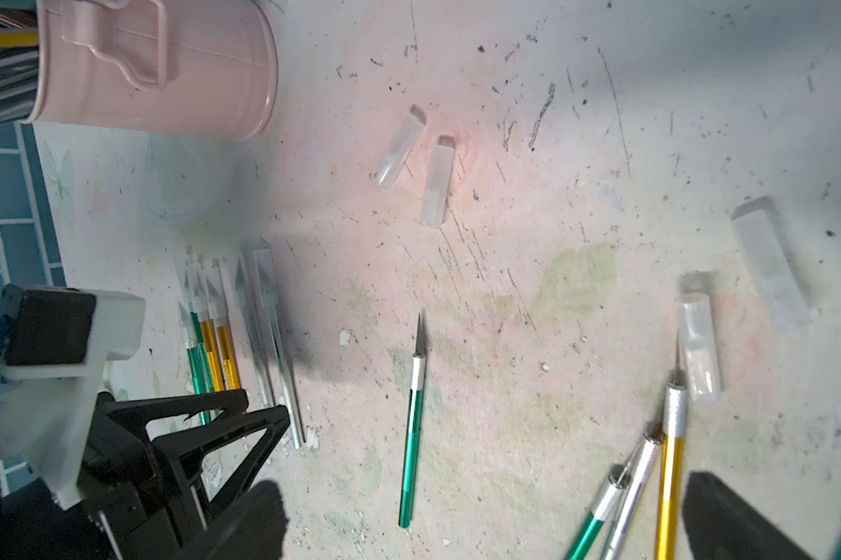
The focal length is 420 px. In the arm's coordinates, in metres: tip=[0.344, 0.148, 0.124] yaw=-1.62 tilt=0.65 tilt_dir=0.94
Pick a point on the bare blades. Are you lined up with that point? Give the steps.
Bare blades: at (677, 365)
Where the gripper would land if lowered vertically: (610, 348)
Offset right in the image: about 0.028 m
Offset up in the image: about -0.002 m
Image right, in the arm's axes = (cos(yaw), sin(yaw)) = (cos(-1.62), sin(-1.62)) = (-0.049, -0.999)
Image up, in the arm's axes = (-sin(yaw), cos(yaw)) = (0.999, -0.049)
Move = offset right * image right + offset up * image up = 0.028 * (-0.049, -0.999) + (-0.002) * (0.999, -0.049) = (-0.003, -0.028) m
Goal = tip + move = (0.344, 0.148) + (-0.003, -0.028) = (0.341, 0.120) m
Length of the move = sqrt((-0.003)^2 + (-0.028)^2) = 0.028 m
Lined up (within 0.02 m)? 0.028 >= 0.02, so no
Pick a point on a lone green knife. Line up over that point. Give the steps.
Lone green knife: at (411, 436)
Where the gripper would land if lowered vertically: (610, 348)
Offset right in the image: about -0.116 m
Offset up in the image: about -0.073 m
Image right, in the arm's axes = (cos(yaw), sin(yaw)) = (cos(-1.62), sin(-1.62)) = (-0.049, -0.999)
Image up, in the arm's axes = (-sin(yaw), cos(yaw)) = (0.999, -0.049)
Move = offset right * image right + offset up * image up = -0.116 * (-0.049, -0.999) + (-0.073) * (0.999, -0.049) = (-0.067, 0.119) m
Goal = tip + move = (0.344, 0.148) + (-0.067, 0.119) = (0.277, 0.267) m
Length of the move = sqrt((-0.067)^2 + 0.119^2) = 0.137 m
Lined up already (within 0.02 m)? 0.137 >= 0.02, so no
